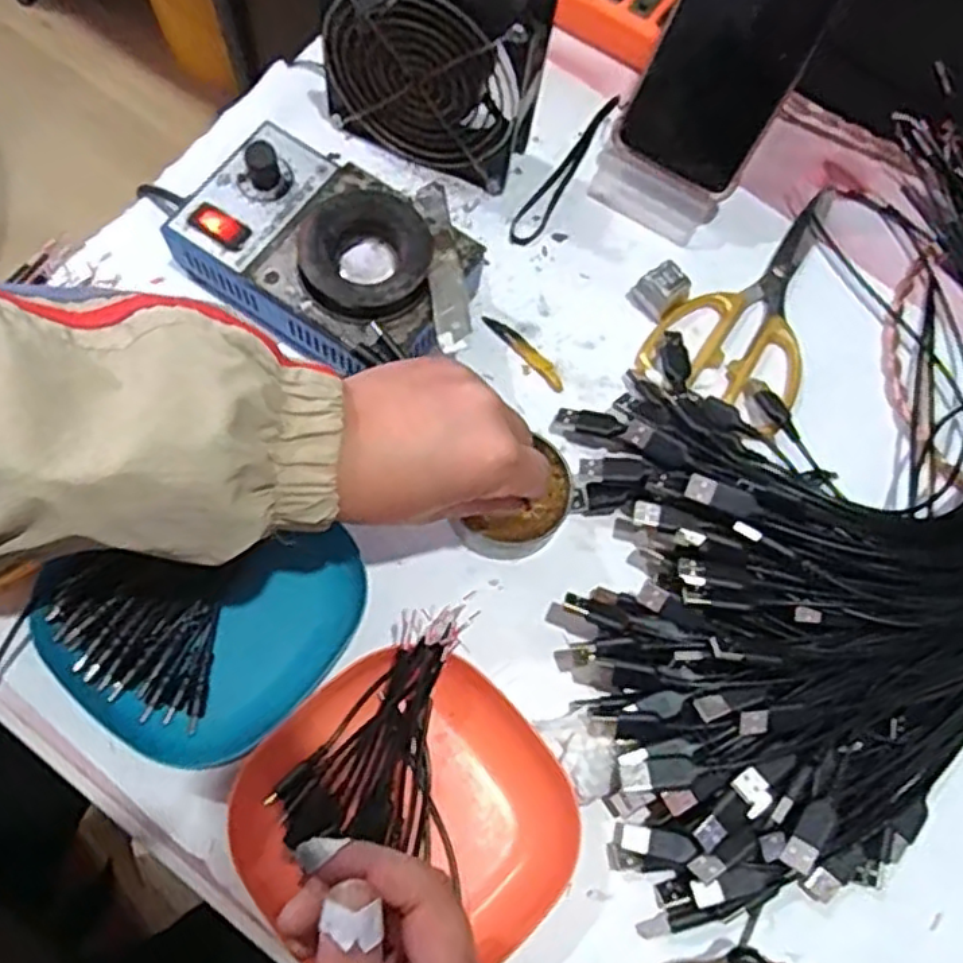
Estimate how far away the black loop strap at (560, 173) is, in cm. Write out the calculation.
Edges: (617, 95), (516, 246)
Actual size: about 11.2 cm
Size in pixels = sqrt((617 - 516)^2 + (246 - 95)^2) = 182 px
Focal length: about 820 px
Distance = focal length * actual size / size in pixels = 820 * 11.2 / 182 = 50.5 cm
